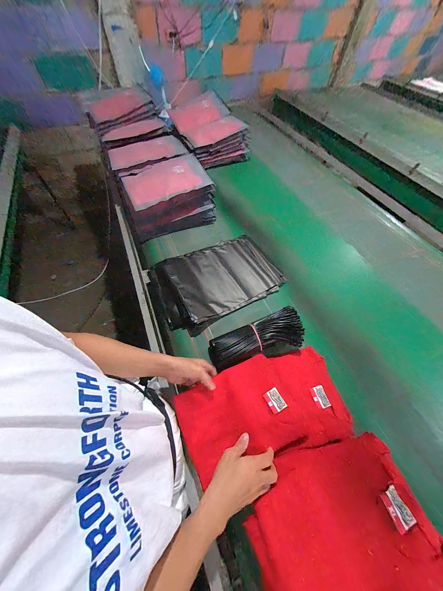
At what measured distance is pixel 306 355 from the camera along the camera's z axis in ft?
1.856

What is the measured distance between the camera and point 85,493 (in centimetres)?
21.4

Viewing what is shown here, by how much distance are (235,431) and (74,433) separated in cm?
37.3

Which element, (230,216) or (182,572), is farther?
(230,216)

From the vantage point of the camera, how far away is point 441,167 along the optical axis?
1.335m

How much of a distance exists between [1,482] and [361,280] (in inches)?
40.96

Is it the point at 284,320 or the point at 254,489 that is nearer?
the point at 254,489

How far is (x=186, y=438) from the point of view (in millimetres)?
469

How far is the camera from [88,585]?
17.1cm

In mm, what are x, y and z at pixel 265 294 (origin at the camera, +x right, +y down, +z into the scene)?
(158, -5, 704)

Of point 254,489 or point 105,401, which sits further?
point 254,489

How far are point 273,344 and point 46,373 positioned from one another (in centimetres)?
48.7

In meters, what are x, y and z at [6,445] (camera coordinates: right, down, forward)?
(-0.175, 0.122, 0.159)

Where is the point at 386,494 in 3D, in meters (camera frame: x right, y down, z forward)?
(0.294, 0.356, 0.349)

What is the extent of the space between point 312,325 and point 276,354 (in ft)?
1.218

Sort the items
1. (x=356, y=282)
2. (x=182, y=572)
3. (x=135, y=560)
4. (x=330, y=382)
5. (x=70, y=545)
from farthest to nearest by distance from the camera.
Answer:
(x=356, y=282), (x=330, y=382), (x=182, y=572), (x=135, y=560), (x=70, y=545)

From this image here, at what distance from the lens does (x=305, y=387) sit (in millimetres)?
525

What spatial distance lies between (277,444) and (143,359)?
37.0cm

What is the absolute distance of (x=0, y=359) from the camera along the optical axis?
188 millimetres

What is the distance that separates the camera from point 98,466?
0.220m

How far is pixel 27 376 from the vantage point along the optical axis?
0.655ft

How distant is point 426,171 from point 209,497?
83.40 inches

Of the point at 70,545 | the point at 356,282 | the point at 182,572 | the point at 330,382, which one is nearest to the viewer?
the point at 70,545
